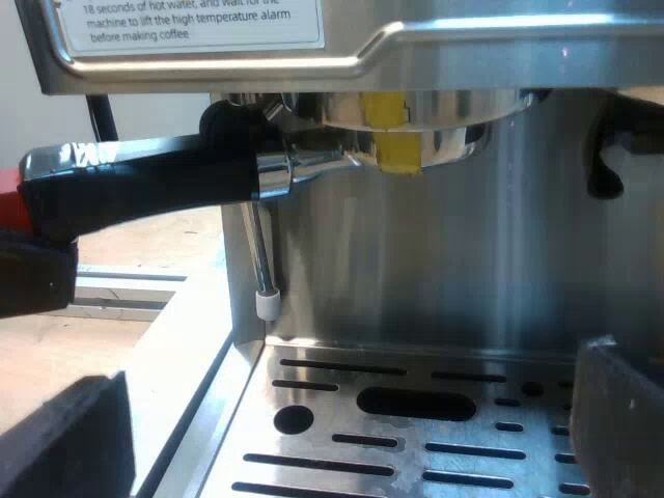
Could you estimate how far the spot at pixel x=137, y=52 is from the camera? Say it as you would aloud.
Seven inches

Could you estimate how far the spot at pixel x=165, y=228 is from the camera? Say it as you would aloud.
Twenty-four inches

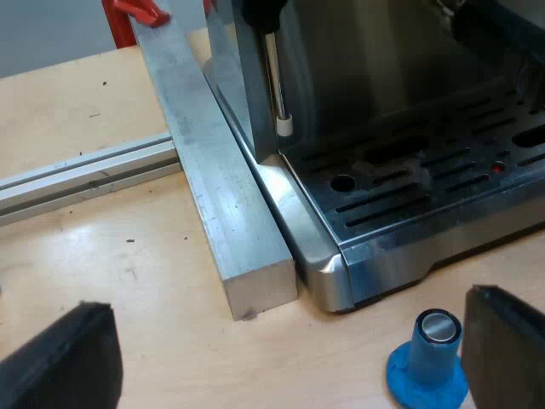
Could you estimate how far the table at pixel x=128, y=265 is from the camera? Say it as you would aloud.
Seventeen inches

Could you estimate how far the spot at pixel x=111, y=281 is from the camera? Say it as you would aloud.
Seventeen inches

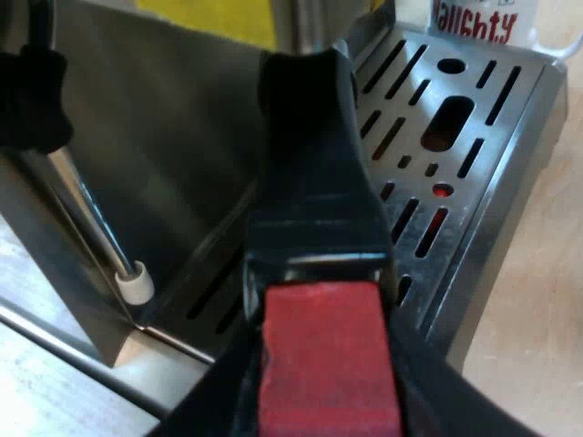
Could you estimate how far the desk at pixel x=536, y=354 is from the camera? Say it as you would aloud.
Eleven inches

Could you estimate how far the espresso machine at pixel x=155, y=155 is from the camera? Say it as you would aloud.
Nine inches

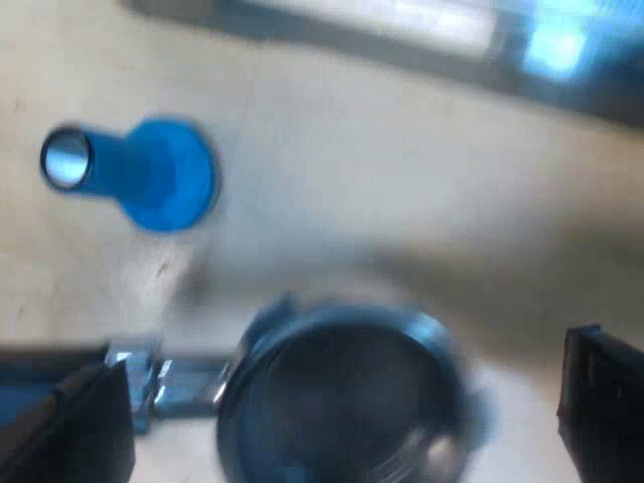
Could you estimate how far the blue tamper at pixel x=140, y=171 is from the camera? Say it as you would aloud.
Nine inches

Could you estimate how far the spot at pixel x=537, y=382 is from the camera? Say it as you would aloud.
Nine inches

